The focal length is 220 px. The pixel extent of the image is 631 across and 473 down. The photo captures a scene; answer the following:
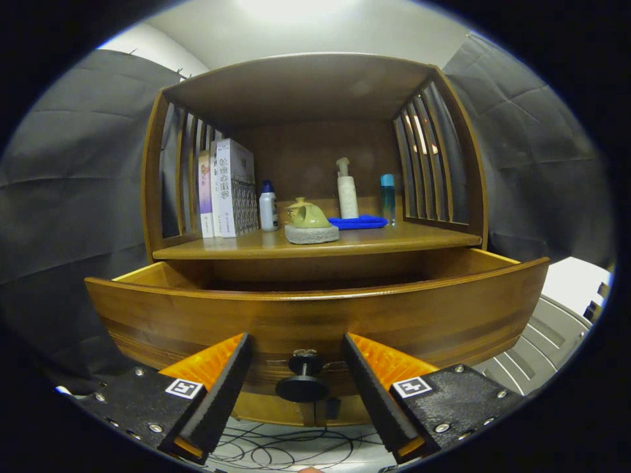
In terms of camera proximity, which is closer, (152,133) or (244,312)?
(244,312)

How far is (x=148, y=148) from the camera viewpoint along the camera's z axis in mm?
257

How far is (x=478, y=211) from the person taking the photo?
259 millimetres

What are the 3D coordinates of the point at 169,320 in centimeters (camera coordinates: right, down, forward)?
(-12.1, 8.0, 13.6)

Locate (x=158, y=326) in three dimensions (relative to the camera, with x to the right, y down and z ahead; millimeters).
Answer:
(-137, 90, 136)

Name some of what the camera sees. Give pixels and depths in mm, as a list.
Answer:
- countertop (396, 240): 291 mm
- blue cap (267, 188): 493 mm
- green teapot (307, 216): 316 mm
- black drawer knob (303, 380): 100 mm
- white pump bottle (346, 191): 520 mm
- blue cloth (357, 223): 448 mm

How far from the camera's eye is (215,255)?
279 millimetres

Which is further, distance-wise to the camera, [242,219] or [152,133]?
[242,219]

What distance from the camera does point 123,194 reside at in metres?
0.637

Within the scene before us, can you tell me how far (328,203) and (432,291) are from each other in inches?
19.81

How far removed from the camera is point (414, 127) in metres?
0.420

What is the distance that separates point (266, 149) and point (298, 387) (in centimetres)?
65.4

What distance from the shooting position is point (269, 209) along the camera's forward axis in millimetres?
490

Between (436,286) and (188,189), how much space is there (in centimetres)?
49.3

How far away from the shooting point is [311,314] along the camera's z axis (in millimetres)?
134

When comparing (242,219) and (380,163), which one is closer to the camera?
(242,219)

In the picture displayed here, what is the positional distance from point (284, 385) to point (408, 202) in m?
0.585

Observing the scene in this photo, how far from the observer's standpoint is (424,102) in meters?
0.336
